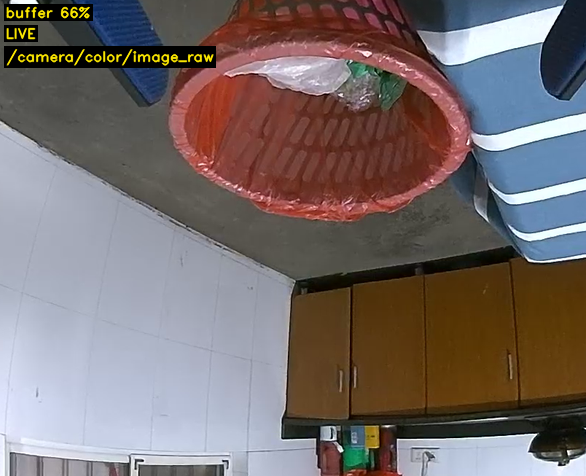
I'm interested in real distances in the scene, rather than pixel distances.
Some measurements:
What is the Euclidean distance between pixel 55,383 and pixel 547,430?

That's roughly 200 centimetres.

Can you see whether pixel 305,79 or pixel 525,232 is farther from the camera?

Pixel 525,232, I'd say.

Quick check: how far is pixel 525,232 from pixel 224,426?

roughly 168 centimetres

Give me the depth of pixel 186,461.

172 centimetres from the camera.

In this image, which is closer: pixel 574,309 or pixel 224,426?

It's pixel 574,309.

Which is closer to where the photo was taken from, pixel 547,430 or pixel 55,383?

Going with pixel 55,383.

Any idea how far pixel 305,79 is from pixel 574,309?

Estimated: 171 centimetres.

